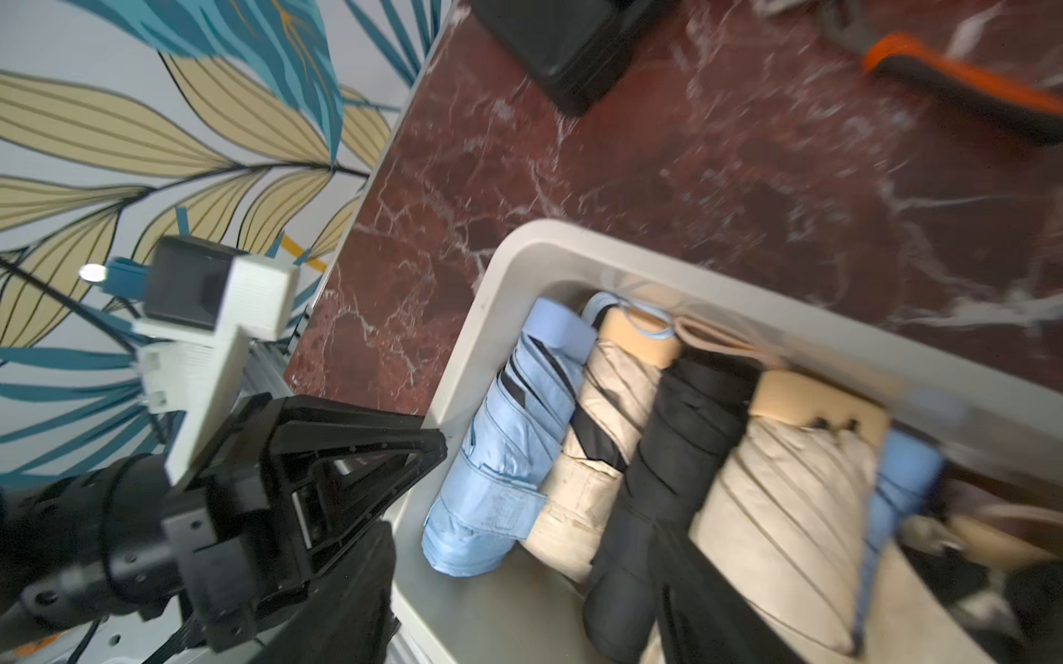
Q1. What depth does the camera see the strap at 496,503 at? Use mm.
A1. Roughly 212 millimeters

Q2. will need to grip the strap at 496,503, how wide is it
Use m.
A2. Roughly 0.03 meters

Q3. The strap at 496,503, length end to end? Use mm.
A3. Roughly 60 millimeters

